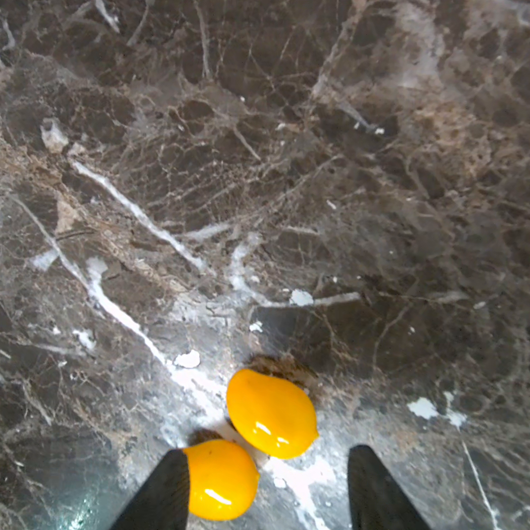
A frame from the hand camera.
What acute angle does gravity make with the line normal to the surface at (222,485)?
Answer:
14 degrees
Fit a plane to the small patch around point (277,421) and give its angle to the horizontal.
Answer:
12 degrees
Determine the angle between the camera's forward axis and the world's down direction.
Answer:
12 degrees
